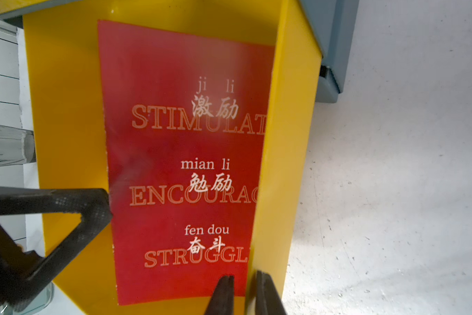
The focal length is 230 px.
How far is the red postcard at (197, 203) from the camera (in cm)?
12.0
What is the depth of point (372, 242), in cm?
17.7
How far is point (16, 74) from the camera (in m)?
0.573
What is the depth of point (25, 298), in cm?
12.9
